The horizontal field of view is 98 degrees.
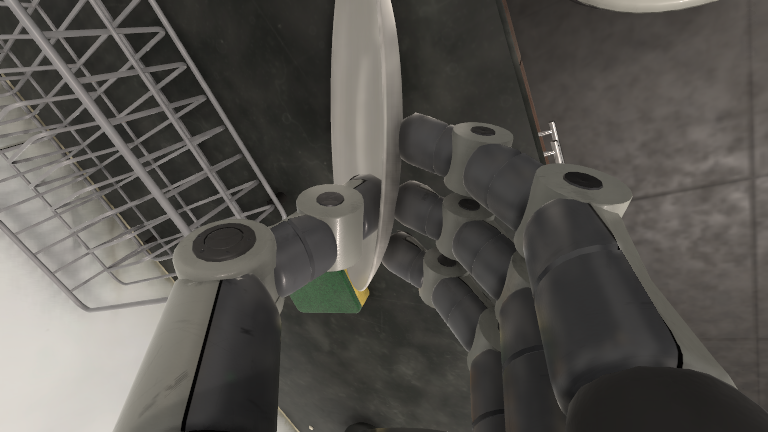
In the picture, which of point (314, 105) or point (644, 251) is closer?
point (314, 105)

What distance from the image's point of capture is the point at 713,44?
0.786 m

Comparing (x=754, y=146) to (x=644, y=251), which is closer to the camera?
(x=754, y=146)

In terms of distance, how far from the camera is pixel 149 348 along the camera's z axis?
76 mm

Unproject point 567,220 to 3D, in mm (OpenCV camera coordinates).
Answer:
(40, 1, 75)

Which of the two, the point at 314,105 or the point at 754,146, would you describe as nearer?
the point at 314,105

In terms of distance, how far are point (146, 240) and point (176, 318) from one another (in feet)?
1.731

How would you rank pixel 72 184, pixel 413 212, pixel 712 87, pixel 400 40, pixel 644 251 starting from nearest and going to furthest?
1. pixel 413 212
2. pixel 400 40
3. pixel 72 184
4. pixel 712 87
5. pixel 644 251

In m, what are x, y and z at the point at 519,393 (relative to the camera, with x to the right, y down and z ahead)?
(0.031, 0.040, 0.077)

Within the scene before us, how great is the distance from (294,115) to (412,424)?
49.9 centimetres

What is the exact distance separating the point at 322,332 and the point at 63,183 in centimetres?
42.4

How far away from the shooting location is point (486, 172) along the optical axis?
106 millimetres

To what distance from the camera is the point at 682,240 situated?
3.379ft

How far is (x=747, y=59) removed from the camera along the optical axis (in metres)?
0.779

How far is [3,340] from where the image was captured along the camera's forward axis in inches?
15.89

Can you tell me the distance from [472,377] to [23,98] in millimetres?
661

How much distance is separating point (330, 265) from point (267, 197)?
29.3cm

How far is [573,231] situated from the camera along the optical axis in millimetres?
71

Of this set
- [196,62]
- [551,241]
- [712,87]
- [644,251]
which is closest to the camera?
[551,241]

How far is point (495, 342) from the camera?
11.7cm

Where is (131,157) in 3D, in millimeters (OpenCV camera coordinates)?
(-180, -42, 241)

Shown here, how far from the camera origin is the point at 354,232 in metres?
0.129

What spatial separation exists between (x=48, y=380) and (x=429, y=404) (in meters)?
0.500
